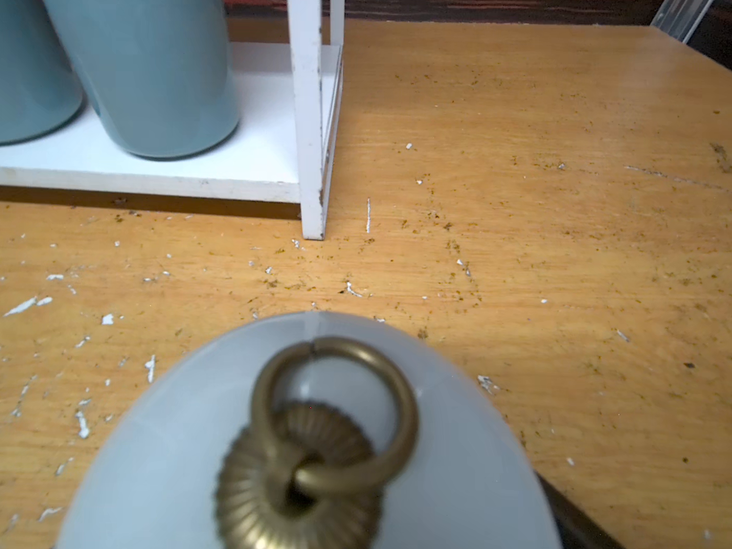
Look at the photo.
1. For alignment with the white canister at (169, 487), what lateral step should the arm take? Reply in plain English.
In the left-right direction, the white canister at (169, 487) is displaced from the claw by 2.4 centimeters left.
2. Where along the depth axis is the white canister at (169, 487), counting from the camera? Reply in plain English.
The range from the camera to the white canister at (169, 487) is 5.4 centimeters.
